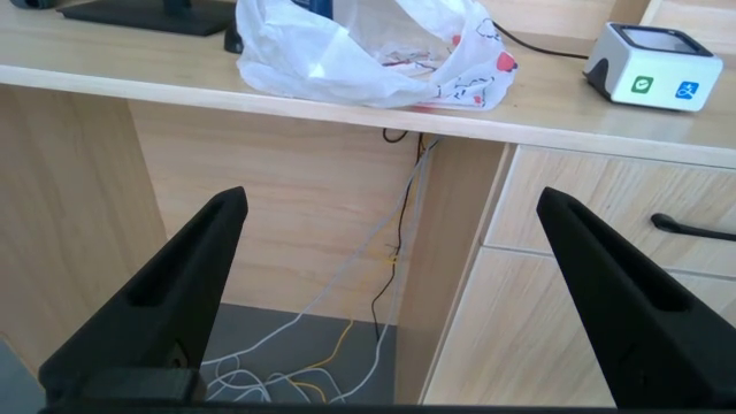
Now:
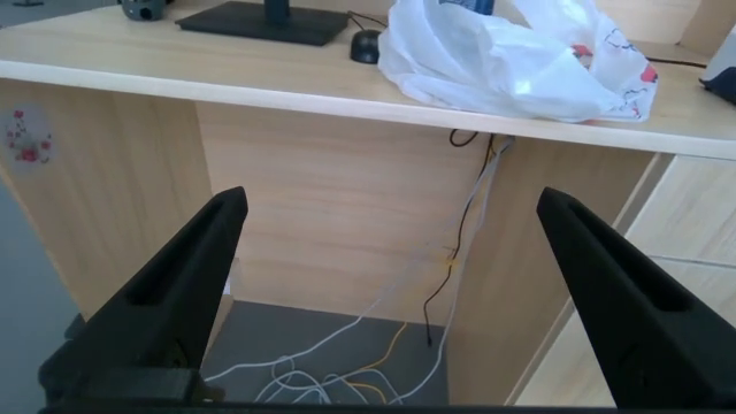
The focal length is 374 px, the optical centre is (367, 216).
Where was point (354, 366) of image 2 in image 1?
[300, 365]
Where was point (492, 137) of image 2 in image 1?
[420, 133]
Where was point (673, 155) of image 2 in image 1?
[516, 145]
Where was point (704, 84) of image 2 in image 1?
[586, 77]
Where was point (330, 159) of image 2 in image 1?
[265, 155]
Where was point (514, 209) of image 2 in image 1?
[435, 205]
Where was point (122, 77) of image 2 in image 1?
out of view
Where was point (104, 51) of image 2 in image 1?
out of view
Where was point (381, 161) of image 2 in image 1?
[315, 157]
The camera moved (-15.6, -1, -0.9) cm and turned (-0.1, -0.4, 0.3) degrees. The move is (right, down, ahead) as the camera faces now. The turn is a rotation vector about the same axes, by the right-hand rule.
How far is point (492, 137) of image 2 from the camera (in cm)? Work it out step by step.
Match in image 1: (420, 133)
Lens distortion: small
Without the rotation = (420, 133) rotated by (0.1, 0.4, -0.3) degrees = (422, 132)
Shift in x = 422 - 492 = -70 px
Pixels from centre = 422 - 367 = 55 px
Depth = (focal length × move right - pixels from centre × move ahead) / shift = (374 × (-15.6) - 55 × (-0.9)) / (-70) = (-5834.4 - (-49.5)) / (-70) = -5784.9 / (-70) = 82.6 cm
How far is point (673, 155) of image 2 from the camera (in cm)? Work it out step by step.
Match in image 1: (516, 145)
Lens distortion: small
Without the rotation = (516, 145) rotated by (0.1, 0.4, -0.3) degrees = (519, 143)
Shift in x = 519 - 673 = -154 px
Pixels from centre = 519 - 367 = 152 px
Depth = (focal length × move right - pixels from centre × move ahead) / shift = (374 × (-15.6) - 152 × (-0.9)) / (-154) = (-5834.4 - (-136.8)) / (-154) = -5697.6 / (-154) = 37.0 cm
